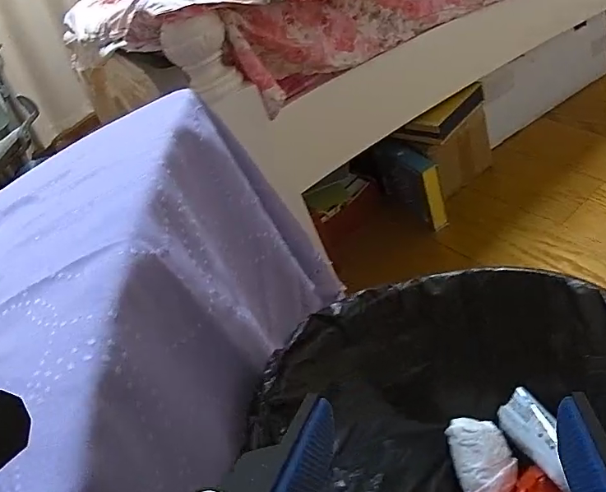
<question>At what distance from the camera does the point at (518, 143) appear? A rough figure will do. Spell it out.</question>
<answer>one hundred twenty-one centimetres</answer>
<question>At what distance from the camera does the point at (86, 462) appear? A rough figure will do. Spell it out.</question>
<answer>seventeen centimetres</answer>
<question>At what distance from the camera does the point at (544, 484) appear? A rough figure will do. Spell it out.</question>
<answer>twenty-six centimetres</answer>
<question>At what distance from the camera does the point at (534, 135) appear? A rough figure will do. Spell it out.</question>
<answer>one hundred twenty-one centimetres</answer>
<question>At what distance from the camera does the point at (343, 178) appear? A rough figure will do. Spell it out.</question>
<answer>one hundred sixteen centimetres</answer>
